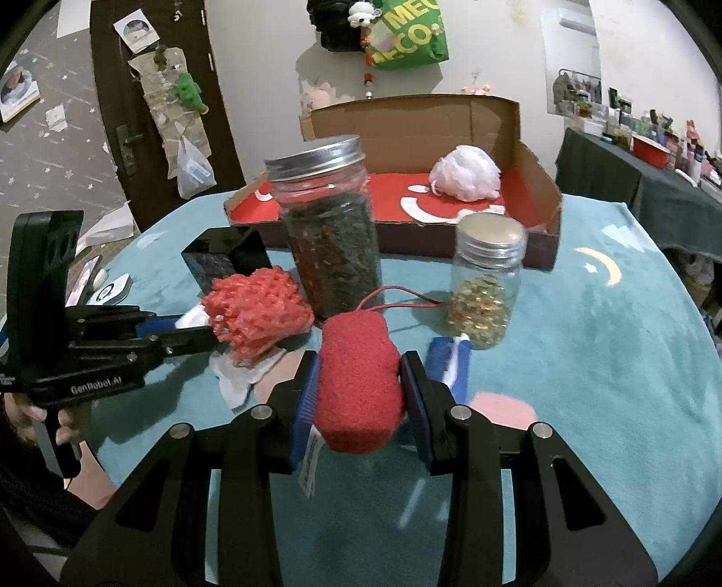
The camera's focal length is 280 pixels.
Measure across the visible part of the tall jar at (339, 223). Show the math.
Real size ~ 5.0 cm
Edge pixels: (288, 238), (371, 214)
Apparent size = sqrt((371 - 288)**2 + (238 - 214)**2) = 86 px
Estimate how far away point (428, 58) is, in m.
0.766
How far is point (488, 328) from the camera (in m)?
0.157
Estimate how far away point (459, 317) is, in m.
0.165
